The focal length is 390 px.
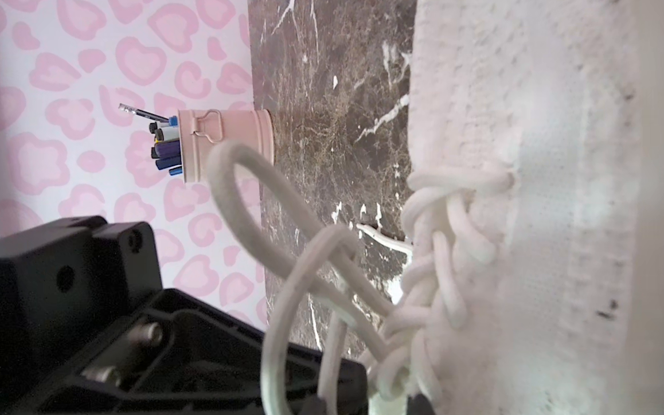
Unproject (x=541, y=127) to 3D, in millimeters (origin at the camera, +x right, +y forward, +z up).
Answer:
(53, 92, 19)

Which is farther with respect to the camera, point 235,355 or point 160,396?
point 235,355

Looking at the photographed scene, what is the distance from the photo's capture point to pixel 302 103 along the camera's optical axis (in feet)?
1.30

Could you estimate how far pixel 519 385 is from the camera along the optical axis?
102 mm

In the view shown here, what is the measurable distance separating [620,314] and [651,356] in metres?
0.01

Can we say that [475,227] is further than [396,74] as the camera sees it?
No

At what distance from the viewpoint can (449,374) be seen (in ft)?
0.33

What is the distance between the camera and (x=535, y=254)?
97mm

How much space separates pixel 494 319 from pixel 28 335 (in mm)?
123

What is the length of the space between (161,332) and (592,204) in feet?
0.42

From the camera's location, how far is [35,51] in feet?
1.99

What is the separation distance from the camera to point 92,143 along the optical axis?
651 mm

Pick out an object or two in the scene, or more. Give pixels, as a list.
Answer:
- pink pen cup [226,143]

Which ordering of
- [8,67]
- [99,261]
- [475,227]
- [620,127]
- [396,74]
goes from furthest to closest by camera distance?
[8,67], [396,74], [99,261], [475,227], [620,127]

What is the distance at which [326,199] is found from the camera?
1.148 ft

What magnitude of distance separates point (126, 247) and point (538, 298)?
127mm

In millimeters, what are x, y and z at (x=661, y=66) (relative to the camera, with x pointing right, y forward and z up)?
(71, 76, 28)

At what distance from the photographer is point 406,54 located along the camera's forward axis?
0.21 m
